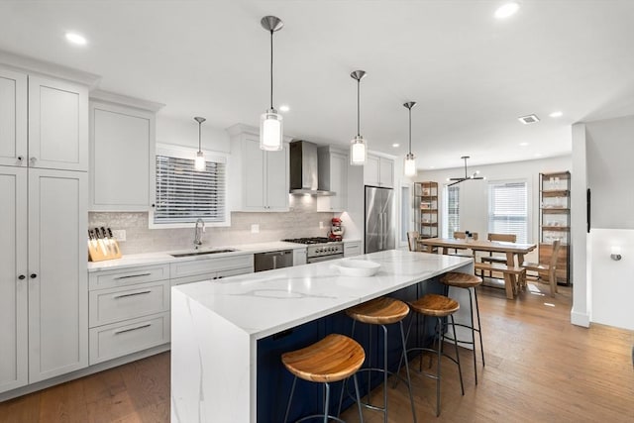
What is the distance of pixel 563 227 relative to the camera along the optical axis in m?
5.65

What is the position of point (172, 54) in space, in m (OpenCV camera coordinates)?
(-1.00, -1.08, 2.11)

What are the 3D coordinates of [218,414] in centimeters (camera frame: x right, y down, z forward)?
(-43, 89, 133)

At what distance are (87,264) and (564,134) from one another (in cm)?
576

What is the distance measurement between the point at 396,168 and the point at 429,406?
507 centimetres

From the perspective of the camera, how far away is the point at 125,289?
8.87 feet

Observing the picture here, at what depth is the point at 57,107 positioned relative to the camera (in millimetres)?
2367

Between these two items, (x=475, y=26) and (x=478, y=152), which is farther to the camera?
(x=478, y=152)

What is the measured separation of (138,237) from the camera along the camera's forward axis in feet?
10.8

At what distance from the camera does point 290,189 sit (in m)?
4.55

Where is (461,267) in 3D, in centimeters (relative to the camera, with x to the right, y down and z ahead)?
(143, 56, 302)

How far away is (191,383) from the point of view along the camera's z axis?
60.5 inches

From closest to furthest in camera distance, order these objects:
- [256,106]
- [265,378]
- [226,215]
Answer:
[265,378]
[256,106]
[226,215]

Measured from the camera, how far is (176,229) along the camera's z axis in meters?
3.59

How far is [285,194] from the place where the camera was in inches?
169

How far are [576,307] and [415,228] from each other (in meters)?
4.47

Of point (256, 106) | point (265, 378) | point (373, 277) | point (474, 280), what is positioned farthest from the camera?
point (256, 106)

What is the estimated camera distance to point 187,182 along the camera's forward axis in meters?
3.76

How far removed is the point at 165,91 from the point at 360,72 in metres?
1.73

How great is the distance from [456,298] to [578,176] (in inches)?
85.9

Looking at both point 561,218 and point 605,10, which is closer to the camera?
point 605,10

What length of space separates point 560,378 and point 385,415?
175 cm
